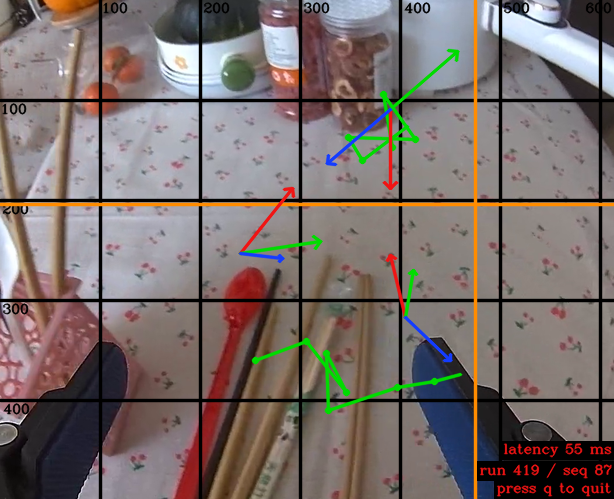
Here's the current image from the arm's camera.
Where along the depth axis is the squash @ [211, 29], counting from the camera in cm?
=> around 39.1cm
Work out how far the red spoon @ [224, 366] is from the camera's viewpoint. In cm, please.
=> around 26.3cm
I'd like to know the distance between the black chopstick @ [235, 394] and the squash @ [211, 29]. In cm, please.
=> around 34.6cm
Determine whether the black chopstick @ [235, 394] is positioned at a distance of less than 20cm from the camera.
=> no
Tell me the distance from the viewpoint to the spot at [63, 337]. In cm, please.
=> around 18.4cm
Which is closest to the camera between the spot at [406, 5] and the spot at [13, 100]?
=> the spot at [406, 5]
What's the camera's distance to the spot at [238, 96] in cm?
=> around 43.7cm
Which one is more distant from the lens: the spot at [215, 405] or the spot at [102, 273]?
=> the spot at [102, 273]
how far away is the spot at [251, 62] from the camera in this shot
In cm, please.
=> around 38.5cm
